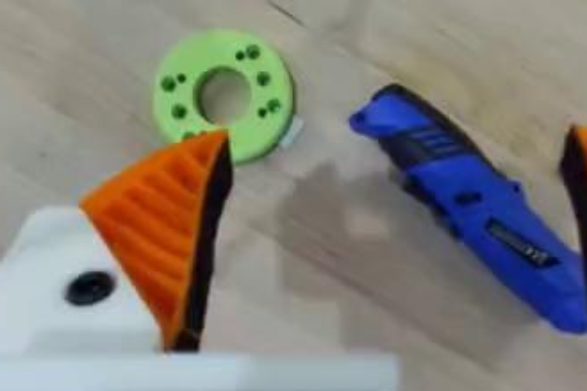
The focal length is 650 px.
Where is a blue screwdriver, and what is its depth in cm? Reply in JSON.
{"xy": [477, 215], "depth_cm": 41.2}
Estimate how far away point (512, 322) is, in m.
0.448
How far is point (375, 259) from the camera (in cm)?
44.3
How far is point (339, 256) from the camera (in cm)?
44.1
